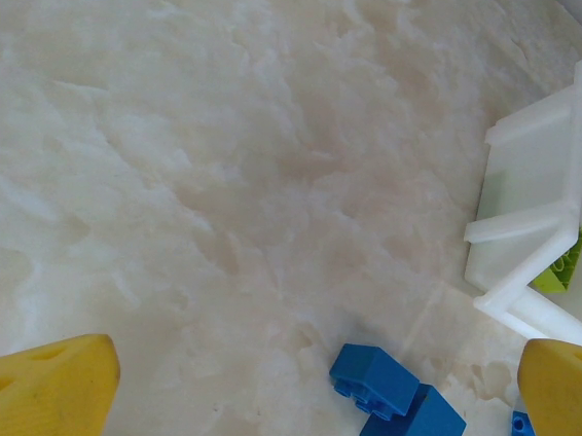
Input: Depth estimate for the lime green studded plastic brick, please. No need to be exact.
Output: 12 in
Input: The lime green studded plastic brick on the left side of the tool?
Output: no
